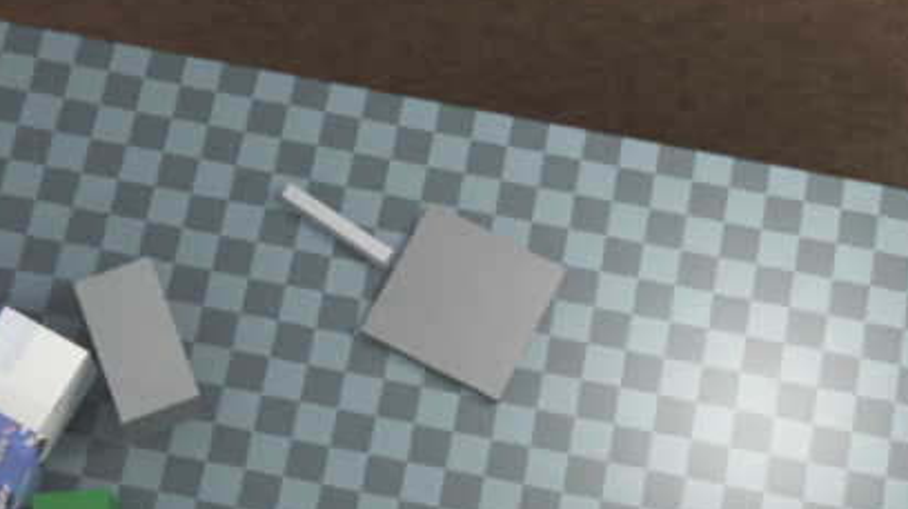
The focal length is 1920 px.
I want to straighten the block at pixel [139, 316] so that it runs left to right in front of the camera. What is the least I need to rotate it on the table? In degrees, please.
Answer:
68 deg
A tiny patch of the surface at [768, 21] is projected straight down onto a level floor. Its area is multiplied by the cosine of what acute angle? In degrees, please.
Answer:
90 deg
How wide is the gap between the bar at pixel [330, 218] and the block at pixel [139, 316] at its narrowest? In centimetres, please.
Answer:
8.5 cm
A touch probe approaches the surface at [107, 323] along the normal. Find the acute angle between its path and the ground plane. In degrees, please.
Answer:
90 deg
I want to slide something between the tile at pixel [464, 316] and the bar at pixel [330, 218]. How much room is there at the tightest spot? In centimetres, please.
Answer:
0.5 cm
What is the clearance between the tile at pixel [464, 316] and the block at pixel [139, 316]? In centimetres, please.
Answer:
9.6 cm
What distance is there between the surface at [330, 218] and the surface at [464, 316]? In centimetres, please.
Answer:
9.4 cm
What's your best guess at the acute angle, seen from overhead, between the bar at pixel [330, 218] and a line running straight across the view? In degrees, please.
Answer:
34 deg
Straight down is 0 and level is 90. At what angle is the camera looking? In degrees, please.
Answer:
19 deg
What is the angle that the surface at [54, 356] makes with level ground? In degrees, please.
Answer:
0 deg
